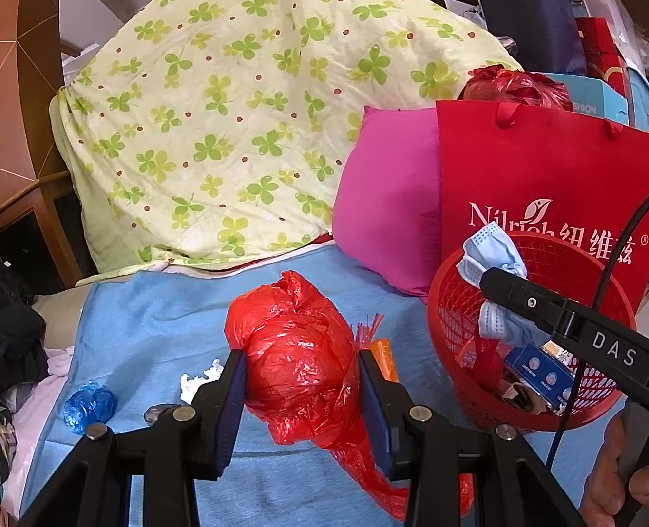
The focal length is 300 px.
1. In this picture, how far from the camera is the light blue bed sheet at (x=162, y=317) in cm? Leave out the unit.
57.6
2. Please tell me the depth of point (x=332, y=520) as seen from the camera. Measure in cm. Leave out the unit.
20.7
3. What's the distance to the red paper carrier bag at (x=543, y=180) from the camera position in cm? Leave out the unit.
27.6
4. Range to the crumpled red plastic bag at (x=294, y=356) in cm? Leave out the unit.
11.1
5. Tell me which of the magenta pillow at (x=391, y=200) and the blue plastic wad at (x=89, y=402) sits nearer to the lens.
blue plastic wad
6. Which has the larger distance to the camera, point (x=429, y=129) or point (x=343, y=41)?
point (x=343, y=41)
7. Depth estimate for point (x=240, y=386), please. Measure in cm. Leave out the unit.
9.8
